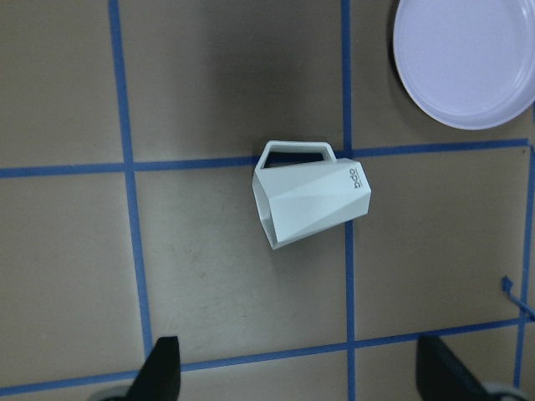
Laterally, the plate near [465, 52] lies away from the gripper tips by 20.9 cm right.
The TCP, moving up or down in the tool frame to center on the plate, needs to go 19.7 cm up.
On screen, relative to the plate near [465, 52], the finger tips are lower.
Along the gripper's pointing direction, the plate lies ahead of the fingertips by 29.8 cm.
